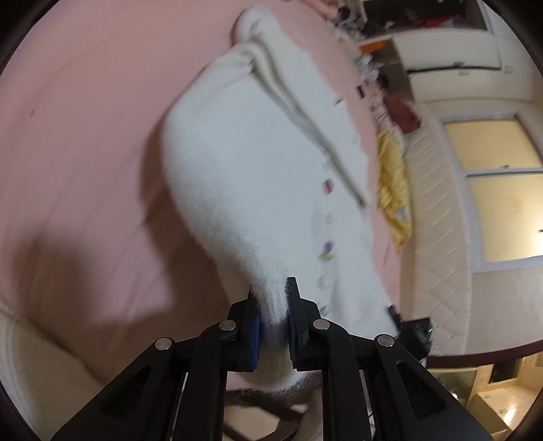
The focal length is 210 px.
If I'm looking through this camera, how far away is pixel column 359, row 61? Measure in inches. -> Its depth is about 42.4 inches.
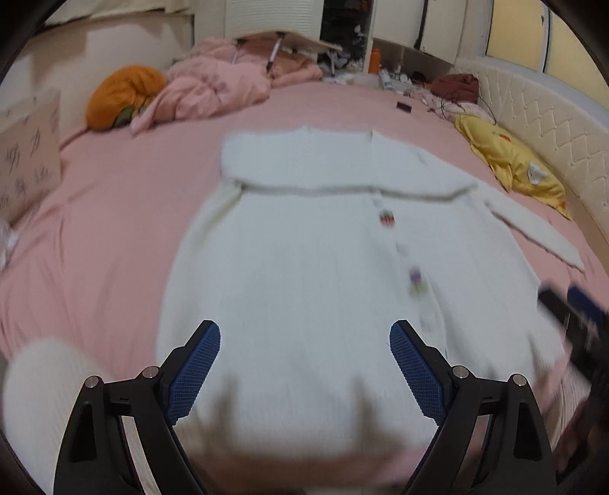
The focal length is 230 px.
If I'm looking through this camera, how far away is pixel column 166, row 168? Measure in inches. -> Its depth is about 14.0 inches.
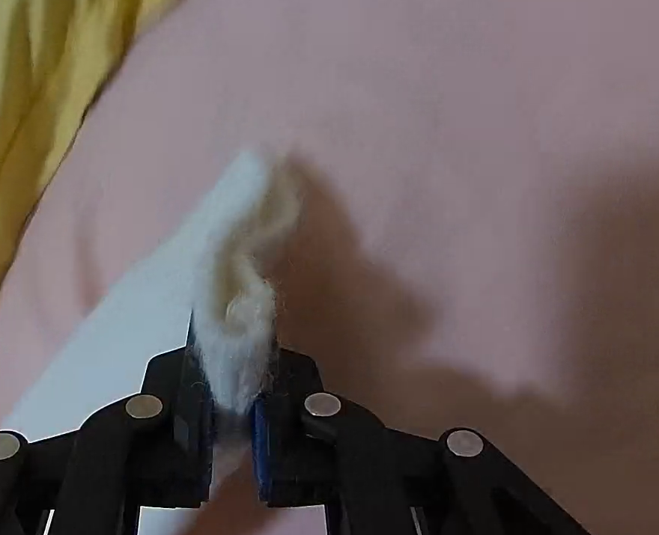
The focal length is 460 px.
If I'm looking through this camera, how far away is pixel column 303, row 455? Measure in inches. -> Its depth is about 3.1 inches.
